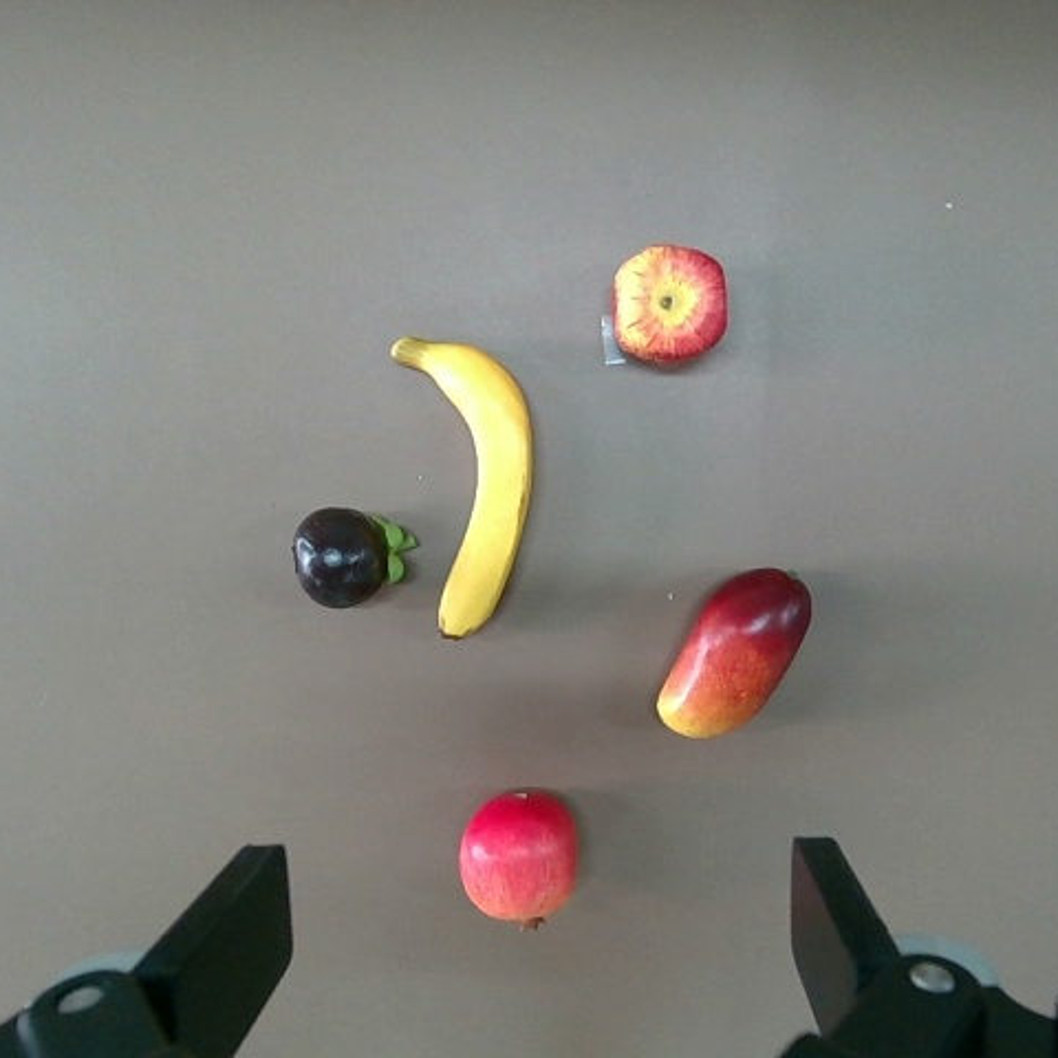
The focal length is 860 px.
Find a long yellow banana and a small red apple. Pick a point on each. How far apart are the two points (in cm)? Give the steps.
Long yellow banana: at (472, 380), depth ≈ 51.7 cm
Small red apple: at (668, 292), depth ≈ 47.5 cm
Offset across the image ≈ 12.2 cm
Depth offset = 51.7 - 47.5 = 4.2 cm
Distance = √(offset across the image² + depth offset²) = √(12.2² + 4.2²) = 12.9 cm
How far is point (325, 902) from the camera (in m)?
0.60
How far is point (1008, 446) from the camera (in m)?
0.54
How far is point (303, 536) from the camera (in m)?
0.51
